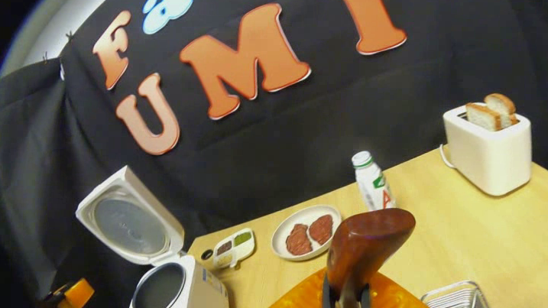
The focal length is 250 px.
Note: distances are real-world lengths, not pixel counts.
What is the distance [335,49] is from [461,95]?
460 millimetres

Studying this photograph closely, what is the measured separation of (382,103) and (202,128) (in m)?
0.603

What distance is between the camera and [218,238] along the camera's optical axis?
0.830m

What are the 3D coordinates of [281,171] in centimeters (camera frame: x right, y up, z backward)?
(2.5, -6.8, -84.5)

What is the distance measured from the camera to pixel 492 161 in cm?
30.6

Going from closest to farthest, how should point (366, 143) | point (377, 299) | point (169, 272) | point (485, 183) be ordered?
point (377, 299) < point (485, 183) < point (169, 272) < point (366, 143)

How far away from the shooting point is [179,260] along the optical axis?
48.4 cm

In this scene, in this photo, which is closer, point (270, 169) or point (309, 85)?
point (309, 85)

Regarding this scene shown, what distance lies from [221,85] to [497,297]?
879mm

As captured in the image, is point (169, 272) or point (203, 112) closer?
point (169, 272)

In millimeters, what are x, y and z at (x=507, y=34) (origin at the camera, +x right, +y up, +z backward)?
(670, 454, -406)

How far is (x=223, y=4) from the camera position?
25.02 inches

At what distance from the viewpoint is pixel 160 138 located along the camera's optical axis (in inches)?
34.96

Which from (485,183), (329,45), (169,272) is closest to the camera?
(485,183)

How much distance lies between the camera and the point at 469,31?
50.2 cm

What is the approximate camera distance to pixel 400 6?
55.5 cm

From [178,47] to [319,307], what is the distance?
2.847 feet

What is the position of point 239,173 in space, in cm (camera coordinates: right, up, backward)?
(-12.7, -7.9, -88.2)

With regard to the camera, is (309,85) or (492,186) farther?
(309,85)

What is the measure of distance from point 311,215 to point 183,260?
36.9 centimetres

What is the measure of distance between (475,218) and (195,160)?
0.884 meters

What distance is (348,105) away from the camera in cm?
71.6

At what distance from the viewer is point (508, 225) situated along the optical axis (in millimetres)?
262
